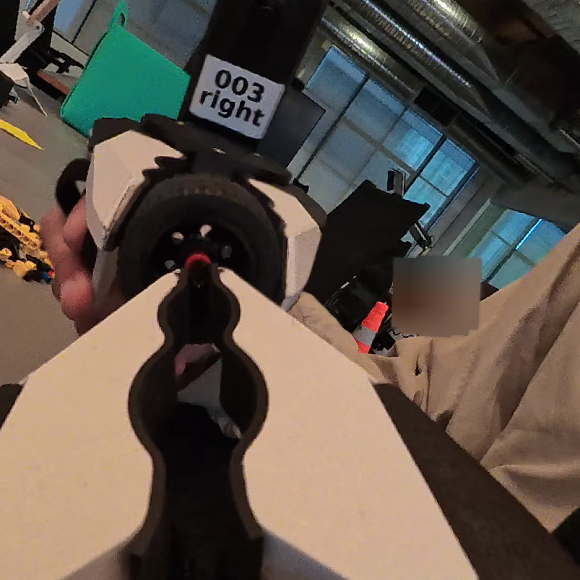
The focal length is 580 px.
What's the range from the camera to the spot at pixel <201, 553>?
Its depth is about 0.261 m.

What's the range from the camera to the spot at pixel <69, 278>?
Its depth is about 0.207 m.

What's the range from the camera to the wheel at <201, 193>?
Its depth is about 0.147 m.

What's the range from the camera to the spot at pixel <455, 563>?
Its depth is about 0.069 m.

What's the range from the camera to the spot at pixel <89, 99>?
Its depth is about 1.398 m.

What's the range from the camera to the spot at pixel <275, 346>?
Its depth is about 0.104 m.

